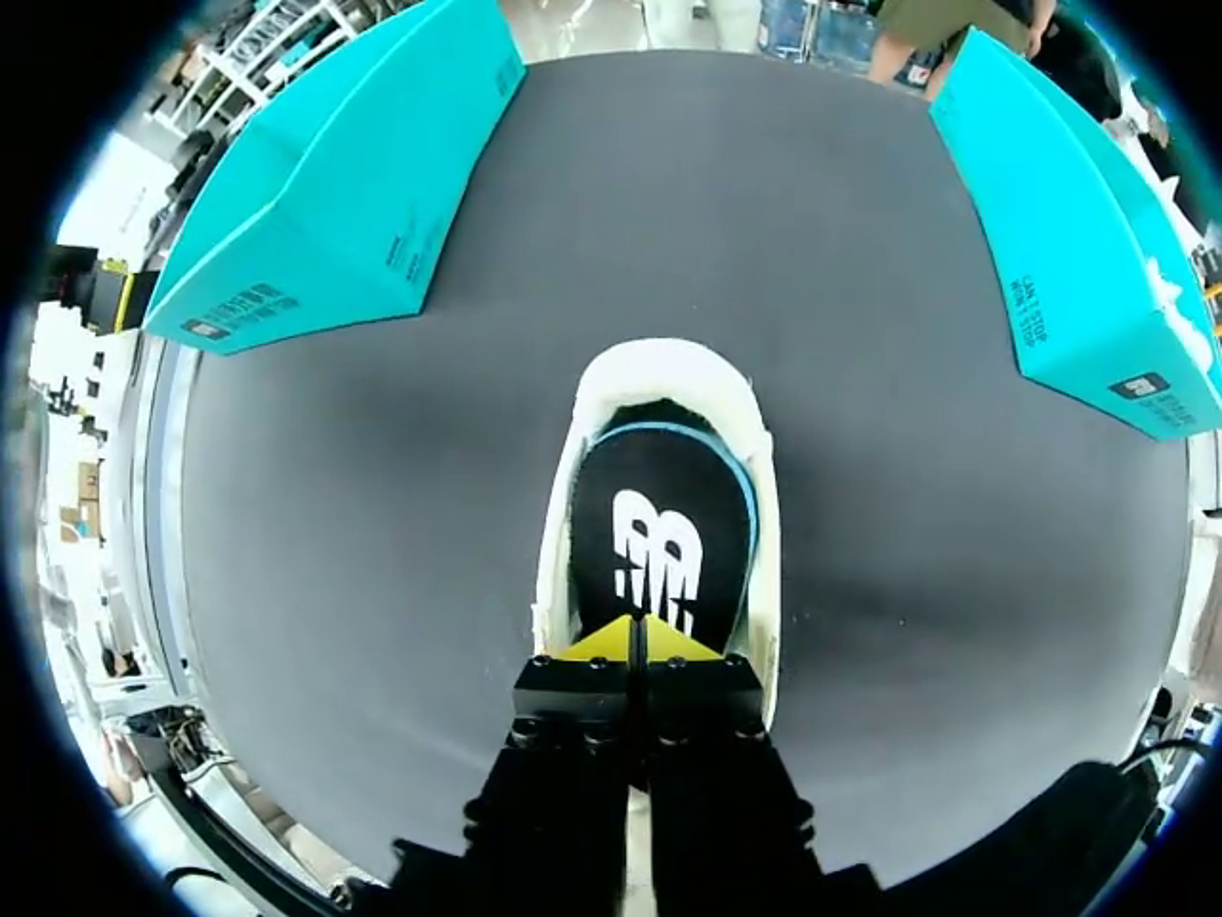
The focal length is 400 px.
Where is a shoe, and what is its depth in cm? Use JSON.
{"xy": [663, 514], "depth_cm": 11.3}
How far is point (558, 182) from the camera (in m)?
0.220
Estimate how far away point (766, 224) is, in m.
0.203
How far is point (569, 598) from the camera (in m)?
0.126
